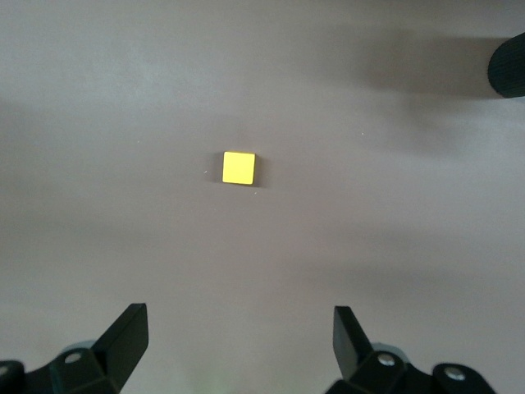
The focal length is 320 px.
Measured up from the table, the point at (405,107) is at 0 millimeters.
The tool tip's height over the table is 415 millimeters.
